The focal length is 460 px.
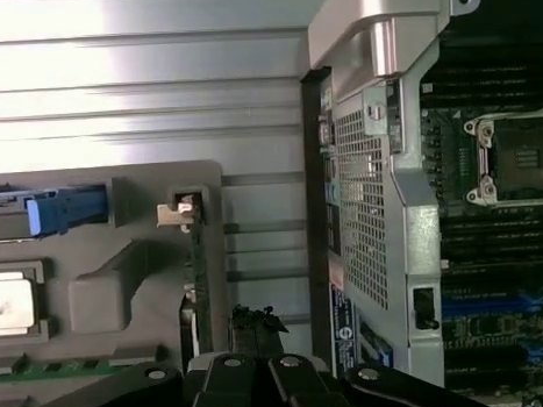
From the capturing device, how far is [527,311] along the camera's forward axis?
0.392 meters

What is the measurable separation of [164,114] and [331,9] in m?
0.167

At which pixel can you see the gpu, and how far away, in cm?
(197, 280), 30.0 cm

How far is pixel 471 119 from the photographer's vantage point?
0.377 m

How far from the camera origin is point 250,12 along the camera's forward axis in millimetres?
370

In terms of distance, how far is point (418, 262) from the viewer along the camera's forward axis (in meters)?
0.223

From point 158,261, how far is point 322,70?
7.73 inches

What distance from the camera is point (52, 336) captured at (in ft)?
1.179

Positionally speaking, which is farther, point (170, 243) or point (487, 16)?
point (170, 243)

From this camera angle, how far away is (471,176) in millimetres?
381

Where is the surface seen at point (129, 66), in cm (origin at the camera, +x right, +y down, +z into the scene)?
(-11.6, -11.2, 36.2)

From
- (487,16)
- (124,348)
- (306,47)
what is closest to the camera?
(487,16)

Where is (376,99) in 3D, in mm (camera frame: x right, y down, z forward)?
(52, -52, 231)

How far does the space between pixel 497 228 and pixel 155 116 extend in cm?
29.2

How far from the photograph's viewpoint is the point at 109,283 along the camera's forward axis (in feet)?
0.754

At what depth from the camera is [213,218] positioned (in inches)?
14.68

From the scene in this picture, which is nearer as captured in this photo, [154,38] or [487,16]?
[487,16]

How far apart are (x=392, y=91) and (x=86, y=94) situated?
249 mm
